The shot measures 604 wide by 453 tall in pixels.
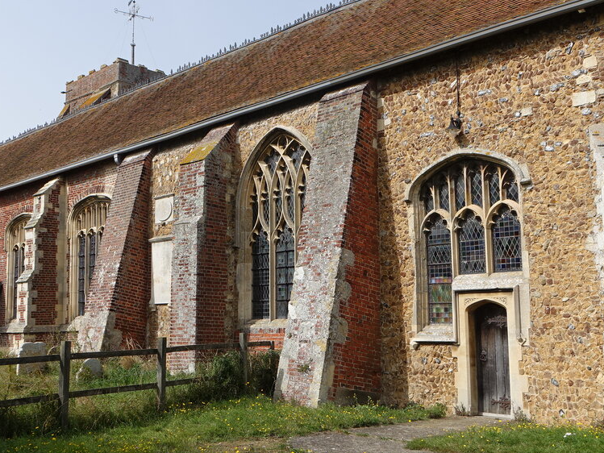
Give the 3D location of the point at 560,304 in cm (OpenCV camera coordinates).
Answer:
(381, 115, 1022)

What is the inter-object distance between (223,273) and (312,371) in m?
4.42

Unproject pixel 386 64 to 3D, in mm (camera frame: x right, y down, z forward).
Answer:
(1534, -2953, 12449)

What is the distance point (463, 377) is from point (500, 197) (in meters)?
3.03

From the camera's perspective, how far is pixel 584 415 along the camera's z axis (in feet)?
32.0

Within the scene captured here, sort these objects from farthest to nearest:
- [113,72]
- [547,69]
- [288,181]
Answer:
[113,72] > [288,181] > [547,69]

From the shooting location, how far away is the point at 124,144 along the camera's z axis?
18505mm

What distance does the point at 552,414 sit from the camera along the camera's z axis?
10.1m

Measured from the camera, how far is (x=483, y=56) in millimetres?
11590

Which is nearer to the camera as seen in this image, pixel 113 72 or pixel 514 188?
pixel 514 188

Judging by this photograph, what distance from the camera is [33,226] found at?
66.1ft

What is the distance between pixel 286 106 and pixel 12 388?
25.0 ft

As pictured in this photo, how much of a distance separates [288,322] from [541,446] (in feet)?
16.7

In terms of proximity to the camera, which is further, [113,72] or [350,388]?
[113,72]

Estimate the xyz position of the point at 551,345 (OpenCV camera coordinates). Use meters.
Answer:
(3.71, 1.76, 10.27)

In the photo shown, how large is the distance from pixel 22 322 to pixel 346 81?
41.5ft

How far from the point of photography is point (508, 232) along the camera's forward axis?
11.2m

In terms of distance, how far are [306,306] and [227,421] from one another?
276 centimetres

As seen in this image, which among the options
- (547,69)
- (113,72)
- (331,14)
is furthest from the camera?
(113,72)

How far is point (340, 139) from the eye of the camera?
12720mm

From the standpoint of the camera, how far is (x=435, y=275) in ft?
39.6

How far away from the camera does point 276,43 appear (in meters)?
19.1

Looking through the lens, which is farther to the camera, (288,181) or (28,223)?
(28,223)
